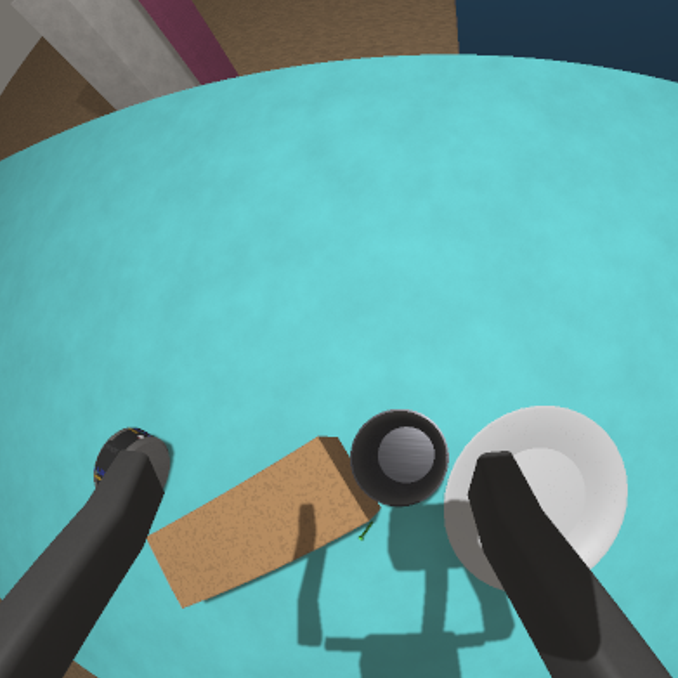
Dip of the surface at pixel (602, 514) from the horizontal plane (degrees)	24
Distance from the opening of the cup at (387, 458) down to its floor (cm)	5
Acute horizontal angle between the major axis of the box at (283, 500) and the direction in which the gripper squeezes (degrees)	31
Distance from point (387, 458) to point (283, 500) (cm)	10
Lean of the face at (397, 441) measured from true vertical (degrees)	89
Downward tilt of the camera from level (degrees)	70
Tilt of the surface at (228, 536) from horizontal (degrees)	0
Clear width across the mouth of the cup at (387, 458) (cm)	7
